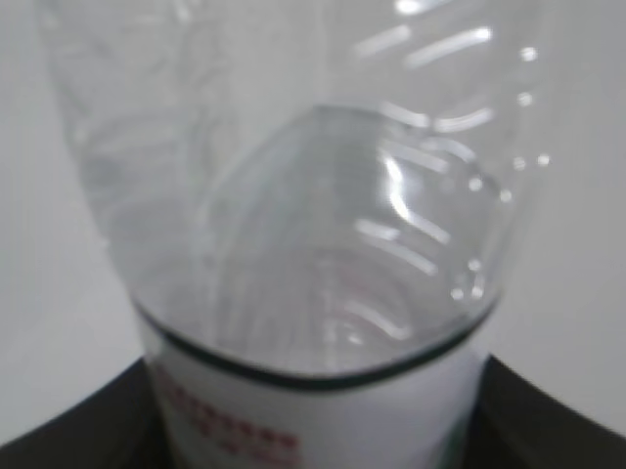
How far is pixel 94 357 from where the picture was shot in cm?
35.8

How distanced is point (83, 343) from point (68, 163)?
0.129 metres

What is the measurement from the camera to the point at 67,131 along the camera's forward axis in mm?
319

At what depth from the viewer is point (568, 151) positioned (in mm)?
334

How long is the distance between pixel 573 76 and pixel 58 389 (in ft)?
1.382

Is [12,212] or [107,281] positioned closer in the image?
[12,212]

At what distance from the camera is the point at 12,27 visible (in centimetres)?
26.8

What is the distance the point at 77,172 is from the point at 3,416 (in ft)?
0.509

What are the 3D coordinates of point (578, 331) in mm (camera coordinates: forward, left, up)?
(303, -165, -72)

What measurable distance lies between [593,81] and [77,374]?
1.394ft

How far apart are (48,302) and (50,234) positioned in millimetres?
44

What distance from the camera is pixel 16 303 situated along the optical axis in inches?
11.12

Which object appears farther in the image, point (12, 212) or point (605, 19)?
point (605, 19)

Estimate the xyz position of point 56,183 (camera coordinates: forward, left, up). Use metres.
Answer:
(0.312, 0.167, 0.022)

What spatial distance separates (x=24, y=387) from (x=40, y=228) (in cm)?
9.6

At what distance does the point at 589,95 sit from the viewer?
347 millimetres

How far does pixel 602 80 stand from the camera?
1.149 ft

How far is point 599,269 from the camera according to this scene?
1.018 feet

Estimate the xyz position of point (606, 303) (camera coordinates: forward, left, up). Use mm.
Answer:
(306, -184, -55)

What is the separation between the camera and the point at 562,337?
304 mm
